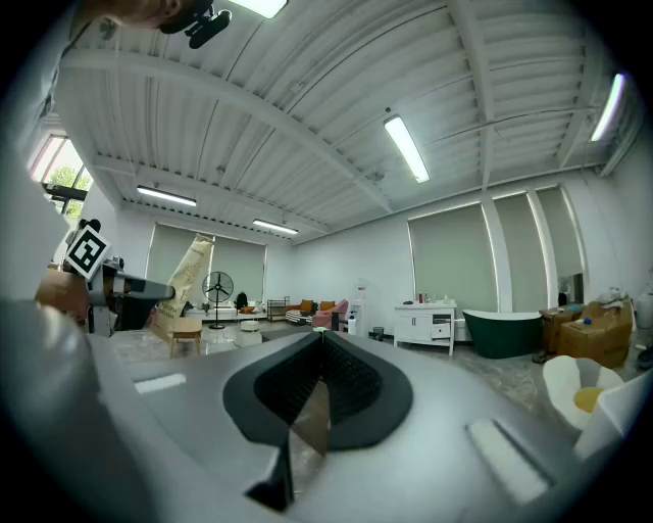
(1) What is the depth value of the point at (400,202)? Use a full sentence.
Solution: The camera sees the point at (400,202) at a depth of 2.92 metres.
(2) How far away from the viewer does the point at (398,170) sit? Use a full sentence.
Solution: In camera coordinates, the point at (398,170) has a depth of 2.10 metres.
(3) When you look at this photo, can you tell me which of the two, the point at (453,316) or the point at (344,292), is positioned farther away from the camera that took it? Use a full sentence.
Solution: Looking at the point at (453,316) and the point at (344,292), the one further back is the point at (344,292).
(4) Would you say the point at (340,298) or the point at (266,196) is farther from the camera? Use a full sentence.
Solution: Of the point at (340,298) and the point at (266,196), the camera is farther from the point at (340,298).
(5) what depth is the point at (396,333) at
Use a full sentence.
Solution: In this image, the depth of the point at (396,333) is roughly 2.34 metres.
